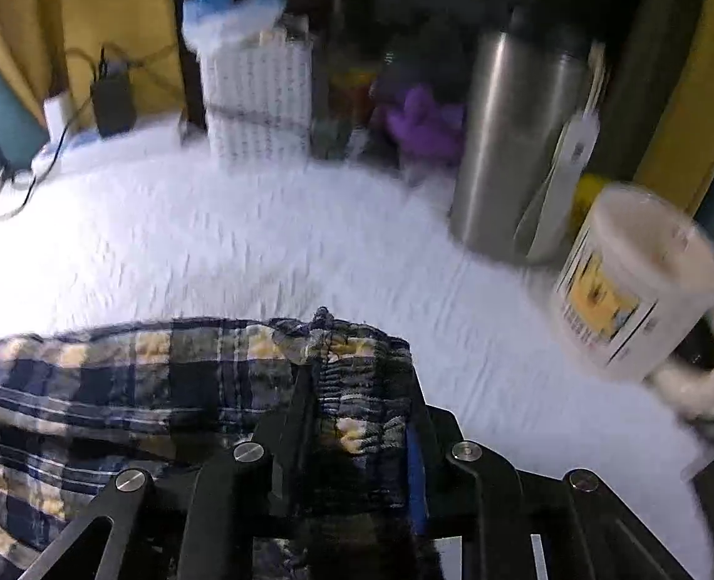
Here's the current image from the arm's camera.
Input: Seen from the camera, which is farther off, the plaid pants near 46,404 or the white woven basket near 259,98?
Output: The white woven basket
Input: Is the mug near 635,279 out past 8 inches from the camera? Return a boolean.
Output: False
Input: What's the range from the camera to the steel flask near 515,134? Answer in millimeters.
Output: 187 millimeters
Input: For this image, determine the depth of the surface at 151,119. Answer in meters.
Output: 0.357 meters
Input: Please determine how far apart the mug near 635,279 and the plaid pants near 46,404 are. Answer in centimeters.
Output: 26.2 centimeters
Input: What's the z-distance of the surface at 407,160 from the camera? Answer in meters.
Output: 0.325 meters
